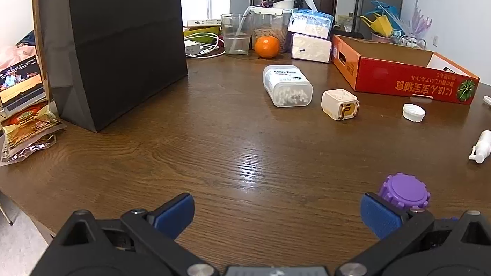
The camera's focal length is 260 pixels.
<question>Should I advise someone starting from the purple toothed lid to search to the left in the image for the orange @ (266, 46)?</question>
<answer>yes</answer>
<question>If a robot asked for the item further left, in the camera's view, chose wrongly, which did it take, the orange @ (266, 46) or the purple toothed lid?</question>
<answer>the purple toothed lid</answer>
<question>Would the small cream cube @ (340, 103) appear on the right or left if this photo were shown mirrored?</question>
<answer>left</answer>
